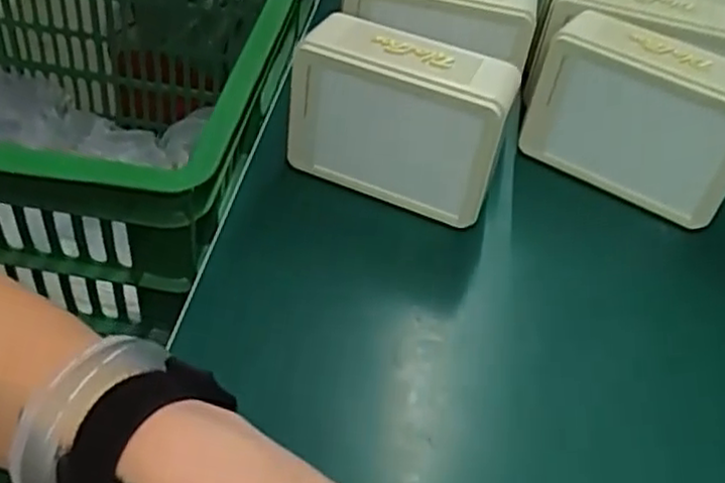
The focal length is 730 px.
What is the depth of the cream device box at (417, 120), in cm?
48.2
